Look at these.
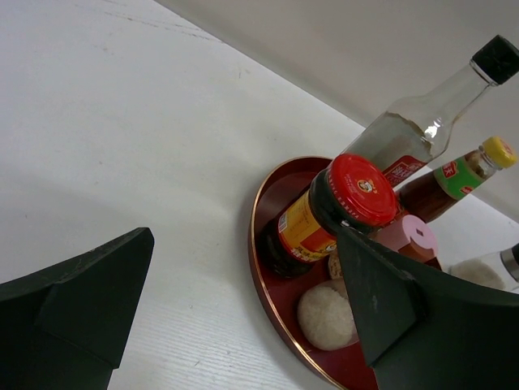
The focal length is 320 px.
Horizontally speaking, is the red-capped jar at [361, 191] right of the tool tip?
Yes.
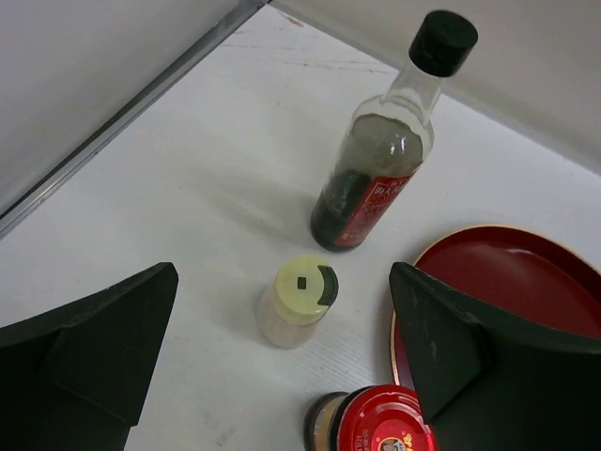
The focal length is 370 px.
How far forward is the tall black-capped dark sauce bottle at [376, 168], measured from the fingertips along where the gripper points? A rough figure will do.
5 in.
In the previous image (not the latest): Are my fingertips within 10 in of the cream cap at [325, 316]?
Yes.
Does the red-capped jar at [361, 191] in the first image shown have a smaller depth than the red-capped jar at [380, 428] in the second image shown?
No.
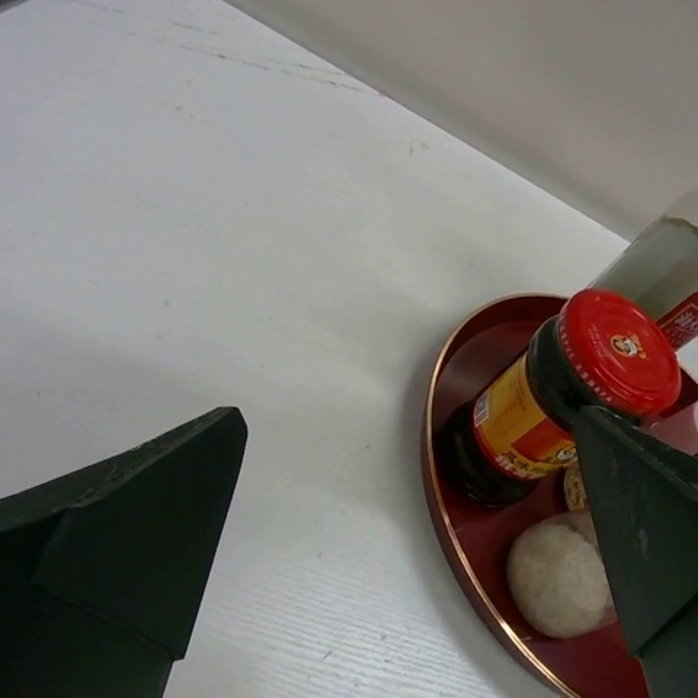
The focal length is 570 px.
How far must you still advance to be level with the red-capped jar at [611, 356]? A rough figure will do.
3 in.
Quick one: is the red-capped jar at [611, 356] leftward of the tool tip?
No.
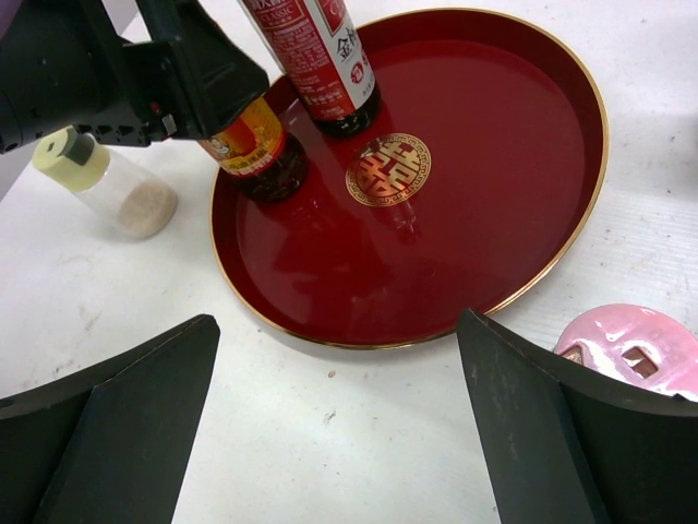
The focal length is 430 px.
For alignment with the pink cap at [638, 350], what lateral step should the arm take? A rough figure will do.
Right: 4 in.
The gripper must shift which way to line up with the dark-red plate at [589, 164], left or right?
Right.
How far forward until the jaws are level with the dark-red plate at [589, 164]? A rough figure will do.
6 in.
